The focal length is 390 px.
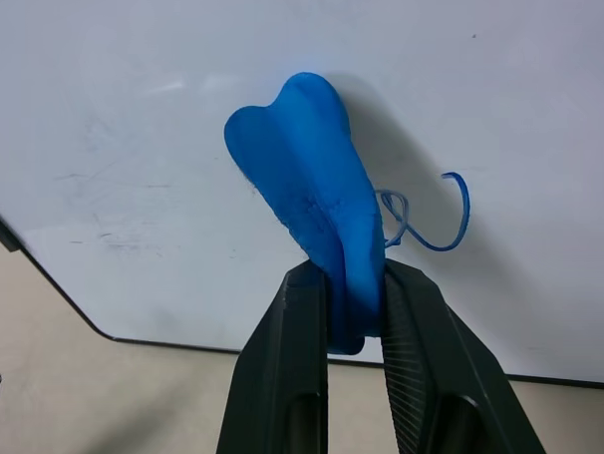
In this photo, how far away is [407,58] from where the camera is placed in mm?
103

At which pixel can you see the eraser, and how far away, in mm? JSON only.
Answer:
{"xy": [313, 200], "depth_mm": 91}

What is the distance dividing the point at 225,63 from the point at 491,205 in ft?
0.305

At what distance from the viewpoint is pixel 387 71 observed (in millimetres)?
106

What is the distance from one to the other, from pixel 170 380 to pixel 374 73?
203 mm

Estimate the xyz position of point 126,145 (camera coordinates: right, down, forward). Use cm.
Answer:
(-6.5, -3.0, 14.5)

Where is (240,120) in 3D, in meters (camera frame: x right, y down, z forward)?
(-0.014, -0.025, 0.091)

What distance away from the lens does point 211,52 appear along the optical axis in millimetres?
113

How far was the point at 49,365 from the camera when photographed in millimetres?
262

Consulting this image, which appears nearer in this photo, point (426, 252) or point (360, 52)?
point (360, 52)

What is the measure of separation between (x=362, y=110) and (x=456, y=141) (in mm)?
29

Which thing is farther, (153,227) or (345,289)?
(153,227)

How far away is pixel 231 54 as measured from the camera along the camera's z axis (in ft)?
0.370

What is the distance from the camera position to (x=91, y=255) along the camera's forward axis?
0.198 meters

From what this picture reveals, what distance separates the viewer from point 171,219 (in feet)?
0.540

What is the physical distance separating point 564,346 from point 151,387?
0.213 meters

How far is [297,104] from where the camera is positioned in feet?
0.311

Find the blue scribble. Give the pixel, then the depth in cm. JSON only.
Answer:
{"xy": [464, 212], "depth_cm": 12.9}

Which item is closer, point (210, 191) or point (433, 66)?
point (433, 66)
